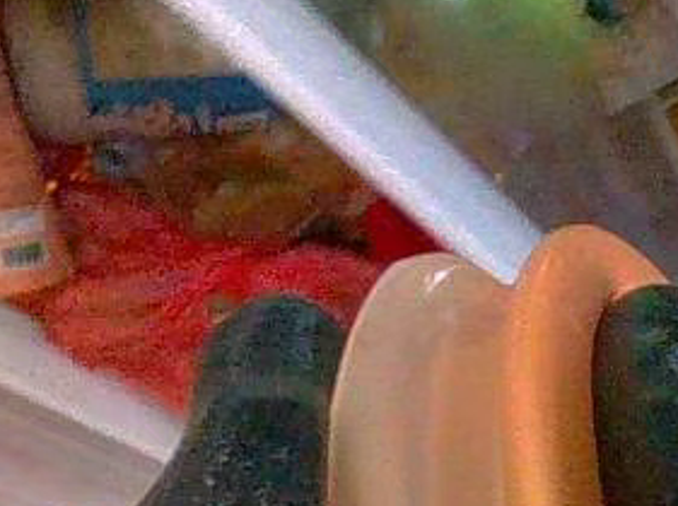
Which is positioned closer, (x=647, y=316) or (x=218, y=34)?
(x=647, y=316)

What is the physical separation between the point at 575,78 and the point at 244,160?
0.181 meters

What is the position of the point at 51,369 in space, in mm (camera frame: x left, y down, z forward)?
(133, 55, 464)

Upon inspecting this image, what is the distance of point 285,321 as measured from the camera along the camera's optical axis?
0.098 m

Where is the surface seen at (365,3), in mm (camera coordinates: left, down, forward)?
(-13, -112, 452)

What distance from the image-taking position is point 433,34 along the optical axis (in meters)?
0.471

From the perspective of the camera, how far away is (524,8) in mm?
492

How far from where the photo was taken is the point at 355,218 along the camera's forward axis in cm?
47.7

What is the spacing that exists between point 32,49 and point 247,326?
14.29 inches

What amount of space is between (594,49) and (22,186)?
29.0 centimetres

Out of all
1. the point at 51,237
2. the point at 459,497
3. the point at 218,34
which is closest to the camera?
the point at 459,497

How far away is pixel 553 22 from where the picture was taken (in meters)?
0.502

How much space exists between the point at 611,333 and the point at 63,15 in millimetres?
380

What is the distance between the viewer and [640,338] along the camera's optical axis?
0.277 ft

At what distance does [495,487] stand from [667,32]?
46.8cm

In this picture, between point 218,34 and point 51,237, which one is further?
point 51,237

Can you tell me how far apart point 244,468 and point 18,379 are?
411 mm

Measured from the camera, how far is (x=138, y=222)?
471 mm

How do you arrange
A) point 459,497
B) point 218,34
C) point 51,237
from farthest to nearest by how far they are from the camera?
point 51,237, point 218,34, point 459,497

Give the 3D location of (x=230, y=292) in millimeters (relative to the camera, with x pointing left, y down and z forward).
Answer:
(49, 19, 458)

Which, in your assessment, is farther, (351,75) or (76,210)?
(76,210)

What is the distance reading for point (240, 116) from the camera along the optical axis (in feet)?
1.505

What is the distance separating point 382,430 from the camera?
0.270 ft
